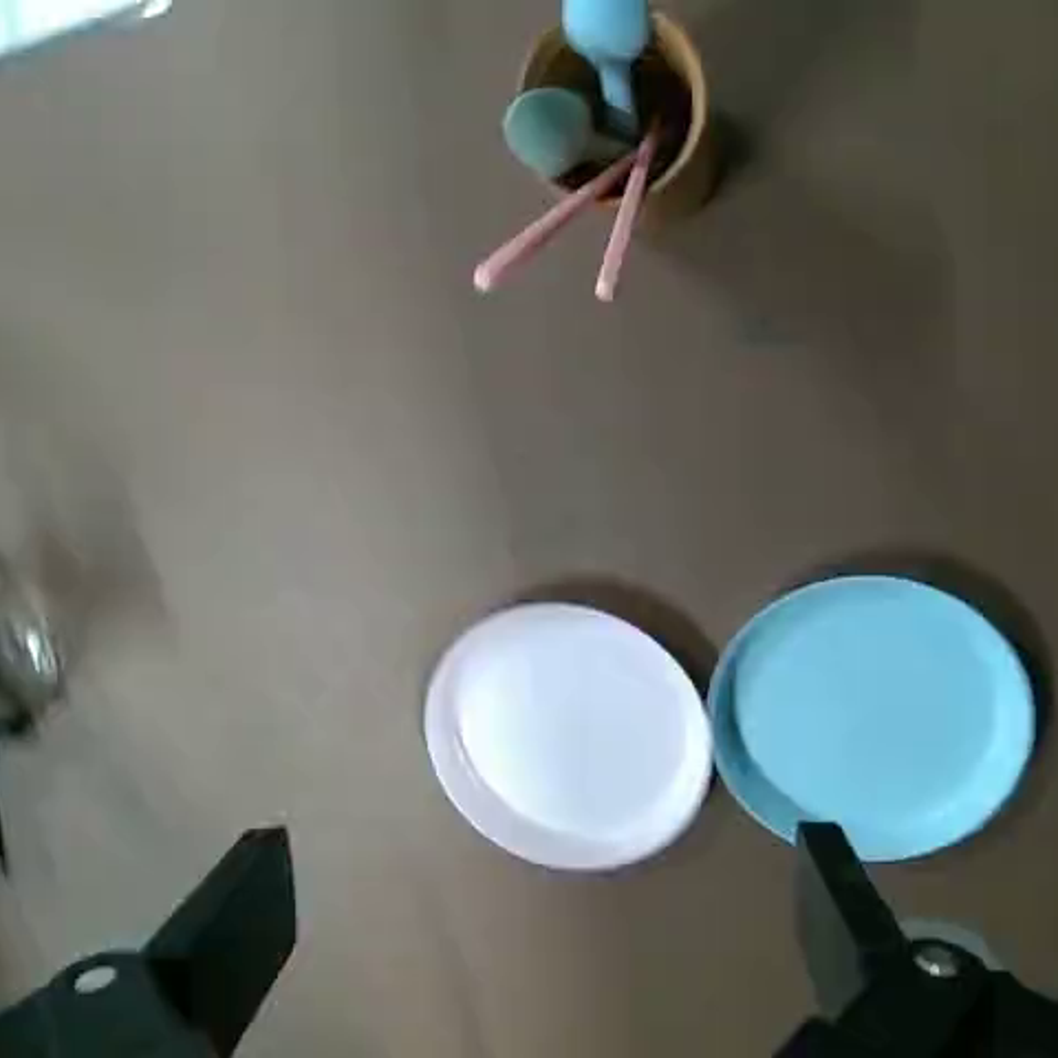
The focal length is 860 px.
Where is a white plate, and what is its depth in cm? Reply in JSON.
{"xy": [567, 737], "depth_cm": 55.5}
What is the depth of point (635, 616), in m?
0.53
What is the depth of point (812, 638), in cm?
50.8
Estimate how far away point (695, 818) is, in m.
0.56
